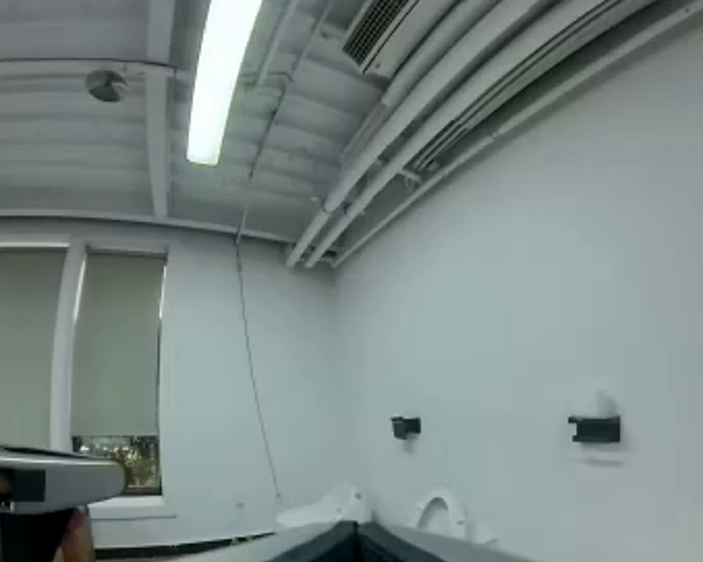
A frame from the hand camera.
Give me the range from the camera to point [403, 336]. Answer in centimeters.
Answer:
About 210.2 centimeters
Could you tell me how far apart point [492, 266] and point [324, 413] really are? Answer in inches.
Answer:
About 76.1 inches
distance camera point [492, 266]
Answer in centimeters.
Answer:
About 155.8 centimeters
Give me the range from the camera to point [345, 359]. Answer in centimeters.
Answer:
About 279.4 centimeters
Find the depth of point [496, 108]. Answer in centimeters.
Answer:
About 163.0 centimeters
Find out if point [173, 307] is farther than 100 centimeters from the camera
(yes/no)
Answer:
Yes
